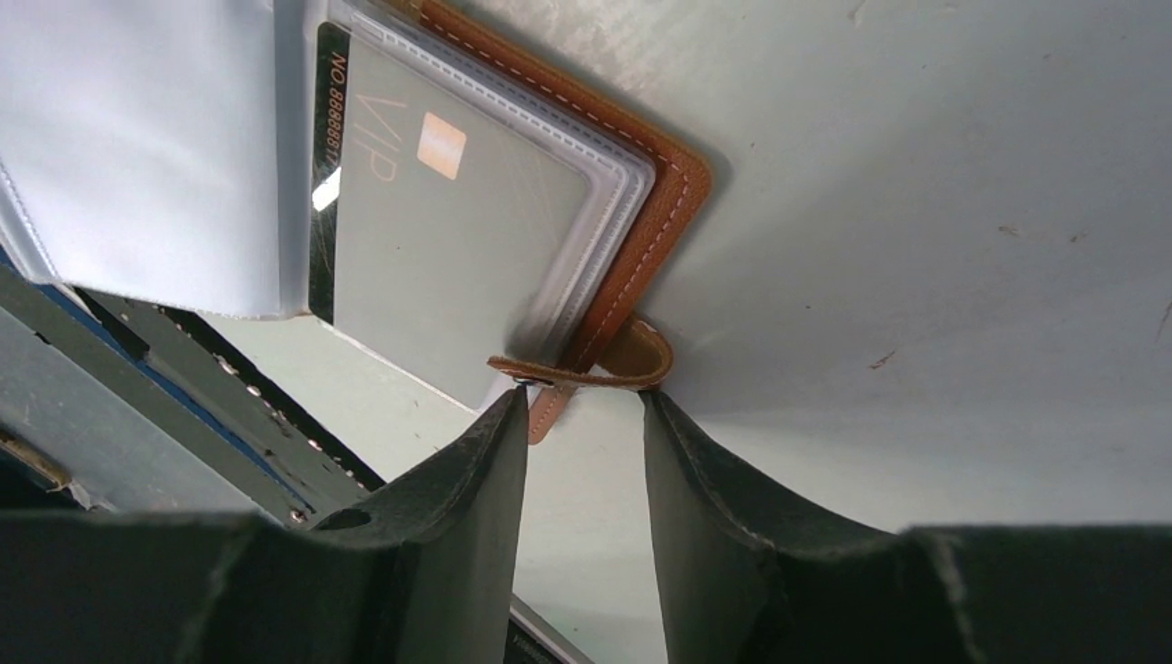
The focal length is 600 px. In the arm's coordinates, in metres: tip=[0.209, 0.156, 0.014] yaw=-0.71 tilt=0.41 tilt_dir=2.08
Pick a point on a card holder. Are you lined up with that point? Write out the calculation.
Card holder: pixel (617, 342)
Where the gripper would land: (594, 381)
Gap right in the image ≈ 0.007 m
Gap up in the image ≈ 0.021 m
Image right, in the arm's axes = (cos(yaw), sin(yaw)) = (cos(-0.71), sin(-0.71)) = (0.758, -0.652)
Image up, in the arm's axes = (-sin(yaw), cos(yaw)) = (0.652, 0.758)
Move = gap right × image right + gap up × image up = 0.007 × (0.758, -0.652) + 0.021 × (0.652, 0.758) = (0.019, 0.011) m
Goal = tip + move = (0.209, 0.156) + (0.019, 0.011) = (0.228, 0.167) m
Length of the move = √(0.019² + 0.011²) = 0.022 m
Lined up (within 0.02 m)? 0.022 ≥ 0.02, so no
